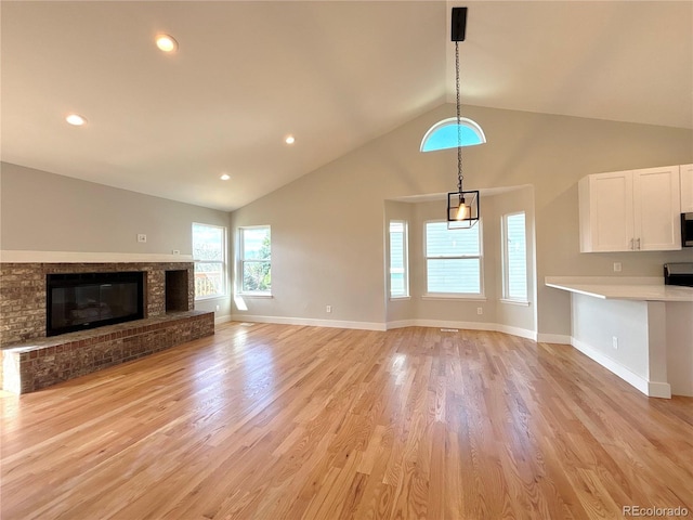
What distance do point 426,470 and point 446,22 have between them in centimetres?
409

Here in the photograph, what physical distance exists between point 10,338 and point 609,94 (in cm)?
761

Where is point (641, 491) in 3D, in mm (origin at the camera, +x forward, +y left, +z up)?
(1612, -1635, -1281)

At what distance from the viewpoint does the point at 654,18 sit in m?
2.56

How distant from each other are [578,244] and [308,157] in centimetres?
452

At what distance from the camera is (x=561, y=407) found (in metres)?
2.54

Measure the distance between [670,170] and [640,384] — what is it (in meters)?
2.64

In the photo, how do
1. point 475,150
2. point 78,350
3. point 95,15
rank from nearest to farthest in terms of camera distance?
1. point 95,15
2. point 78,350
3. point 475,150

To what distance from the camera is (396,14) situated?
284 cm

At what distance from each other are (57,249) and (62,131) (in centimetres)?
152

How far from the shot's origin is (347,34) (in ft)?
9.63

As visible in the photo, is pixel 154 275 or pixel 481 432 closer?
pixel 481 432

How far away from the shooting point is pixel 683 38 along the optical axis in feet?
8.79

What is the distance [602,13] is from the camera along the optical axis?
2.61 meters

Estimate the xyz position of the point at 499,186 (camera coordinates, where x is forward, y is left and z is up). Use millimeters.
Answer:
(4719, -2485, 1185)

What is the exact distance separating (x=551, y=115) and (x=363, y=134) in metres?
2.91

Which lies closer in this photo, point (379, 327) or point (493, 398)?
point (493, 398)

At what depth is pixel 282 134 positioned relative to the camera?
4266 millimetres

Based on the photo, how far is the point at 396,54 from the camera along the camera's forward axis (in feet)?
11.2

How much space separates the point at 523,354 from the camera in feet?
13.0

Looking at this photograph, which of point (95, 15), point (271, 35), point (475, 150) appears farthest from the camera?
point (475, 150)

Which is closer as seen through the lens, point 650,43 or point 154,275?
point 650,43

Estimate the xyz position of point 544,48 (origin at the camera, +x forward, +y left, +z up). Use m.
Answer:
(3.16, -2.14, 2.30)
